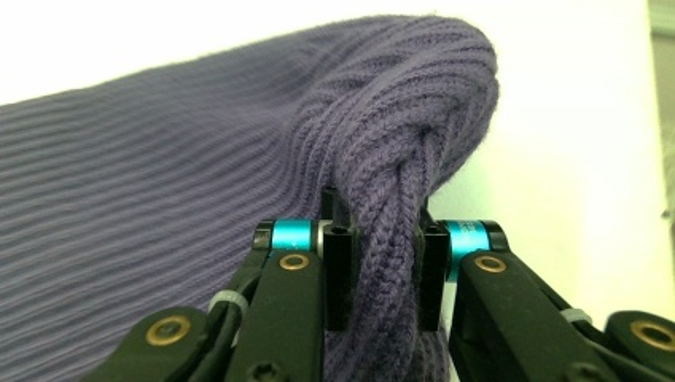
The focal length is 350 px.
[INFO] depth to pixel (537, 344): 51mm
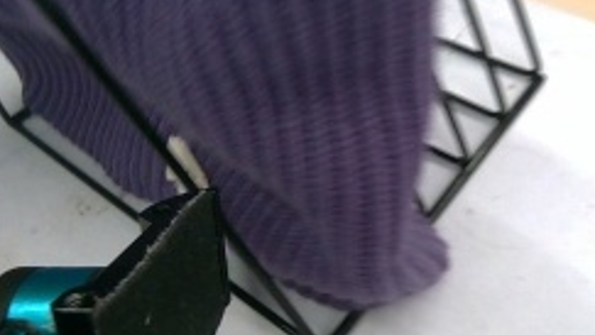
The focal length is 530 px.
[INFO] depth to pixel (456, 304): 175mm
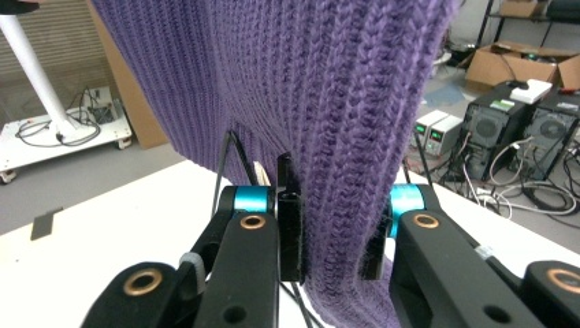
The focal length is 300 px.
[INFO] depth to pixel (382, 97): 63mm
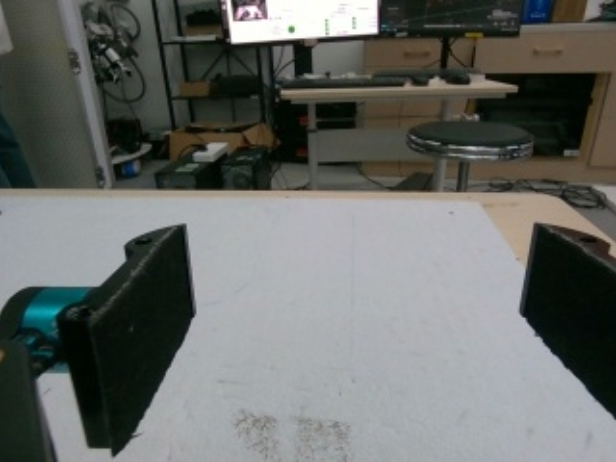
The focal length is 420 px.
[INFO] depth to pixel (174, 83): 3261mm
